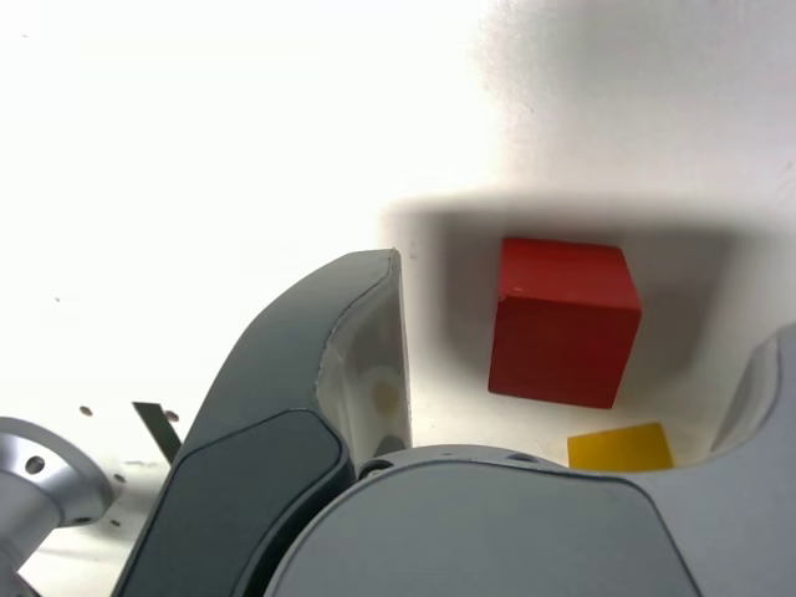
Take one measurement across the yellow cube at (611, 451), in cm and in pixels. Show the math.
Real span ≈ 4.1 cm
Edges: (567, 456), (667, 445)
Span in pixels = sqrt((667 - 567)^2 + (456 - 445)^2) = 101 px
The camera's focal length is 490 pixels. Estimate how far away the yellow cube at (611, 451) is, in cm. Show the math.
Distance from the camera = focal length * real span / span in pixels = 490 * 4.1 / 101 = 19.9 cm
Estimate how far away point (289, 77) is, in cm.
16.1
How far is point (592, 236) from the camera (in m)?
0.167
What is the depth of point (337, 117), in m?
0.164
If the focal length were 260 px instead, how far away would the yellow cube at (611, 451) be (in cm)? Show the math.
Distance from the camera = focal length * real span / span in pixels = 260 * 4.1 / 101 = 10.6 cm
